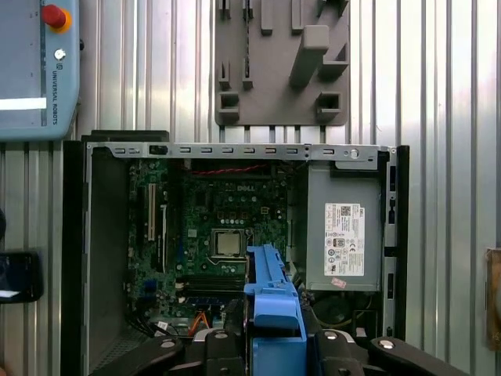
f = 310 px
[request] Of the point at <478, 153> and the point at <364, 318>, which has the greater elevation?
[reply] point at <364, 318>
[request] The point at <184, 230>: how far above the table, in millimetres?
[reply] 16
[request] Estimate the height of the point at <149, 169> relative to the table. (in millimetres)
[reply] 17
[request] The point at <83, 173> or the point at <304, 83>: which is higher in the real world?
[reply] point at <83, 173>
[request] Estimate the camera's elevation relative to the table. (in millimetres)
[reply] 489
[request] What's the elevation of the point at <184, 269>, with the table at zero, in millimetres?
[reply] 17
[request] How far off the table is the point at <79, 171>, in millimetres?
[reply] 170
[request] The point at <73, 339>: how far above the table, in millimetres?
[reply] 172
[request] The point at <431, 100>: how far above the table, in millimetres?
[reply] 0
